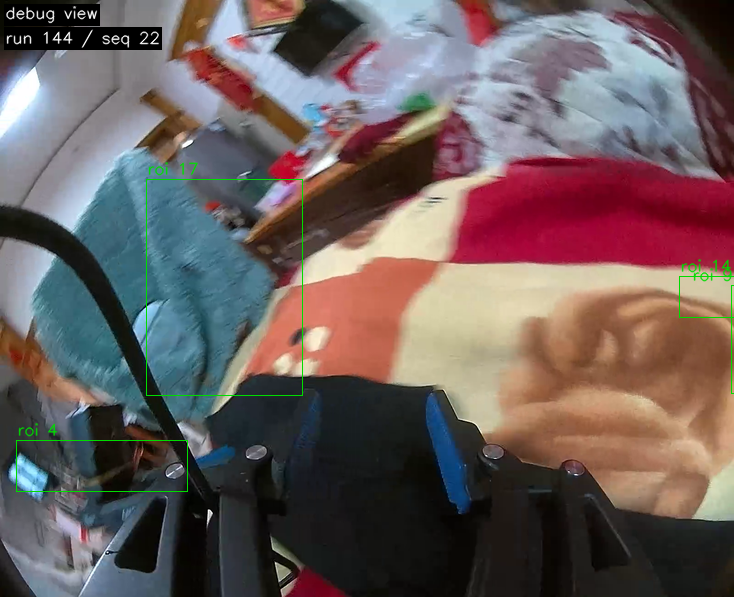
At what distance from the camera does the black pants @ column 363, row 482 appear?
15.5cm
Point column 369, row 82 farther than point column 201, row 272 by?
13.7cm
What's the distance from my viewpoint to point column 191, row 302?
42.6cm
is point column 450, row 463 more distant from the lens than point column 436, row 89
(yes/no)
no
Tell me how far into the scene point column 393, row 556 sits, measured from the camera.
11.7cm
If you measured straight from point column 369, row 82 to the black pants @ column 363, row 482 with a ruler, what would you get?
84.0cm
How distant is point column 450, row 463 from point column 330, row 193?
91.7cm
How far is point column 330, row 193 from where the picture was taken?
85.0cm
